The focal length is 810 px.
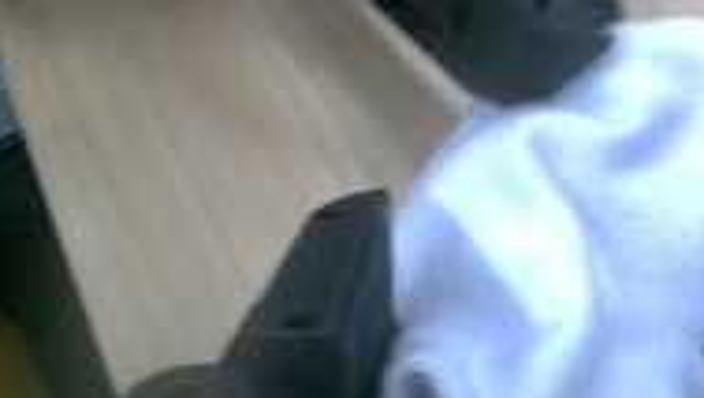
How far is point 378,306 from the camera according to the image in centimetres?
8.7

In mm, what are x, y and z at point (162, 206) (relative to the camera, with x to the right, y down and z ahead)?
(-39, 2, 180)

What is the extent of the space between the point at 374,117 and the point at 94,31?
8.6 cm

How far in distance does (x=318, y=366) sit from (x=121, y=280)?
11.0cm

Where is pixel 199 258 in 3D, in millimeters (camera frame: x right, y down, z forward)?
(-30, 12, 170)

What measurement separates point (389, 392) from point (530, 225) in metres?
0.026

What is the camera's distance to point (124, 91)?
0.203 m

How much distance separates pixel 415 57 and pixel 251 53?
0.136 feet

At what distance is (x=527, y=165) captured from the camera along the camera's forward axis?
99 millimetres

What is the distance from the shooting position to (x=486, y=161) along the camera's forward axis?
102 mm

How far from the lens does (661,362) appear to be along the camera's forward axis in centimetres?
8.7

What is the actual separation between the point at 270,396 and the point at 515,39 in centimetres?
5.7

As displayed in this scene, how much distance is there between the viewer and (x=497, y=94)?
0.106 metres

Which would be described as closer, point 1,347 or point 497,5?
point 497,5

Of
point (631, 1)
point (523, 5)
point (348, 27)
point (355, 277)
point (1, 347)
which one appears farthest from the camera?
point (1, 347)

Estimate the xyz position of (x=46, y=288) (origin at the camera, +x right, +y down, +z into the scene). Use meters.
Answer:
(-0.095, 0.029, 0.277)

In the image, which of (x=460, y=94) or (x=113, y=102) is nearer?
(x=460, y=94)

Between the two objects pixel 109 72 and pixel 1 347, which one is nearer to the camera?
pixel 109 72

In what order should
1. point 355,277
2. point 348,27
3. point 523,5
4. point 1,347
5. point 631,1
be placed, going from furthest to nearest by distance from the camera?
1. point 1,347
2. point 348,27
3. point 631,1
4. point 523,5
5. point 355,277

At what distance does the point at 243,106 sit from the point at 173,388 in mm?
124

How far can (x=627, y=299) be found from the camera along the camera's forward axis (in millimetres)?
92

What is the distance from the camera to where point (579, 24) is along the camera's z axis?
0.315ft

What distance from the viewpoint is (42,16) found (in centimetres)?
22.8
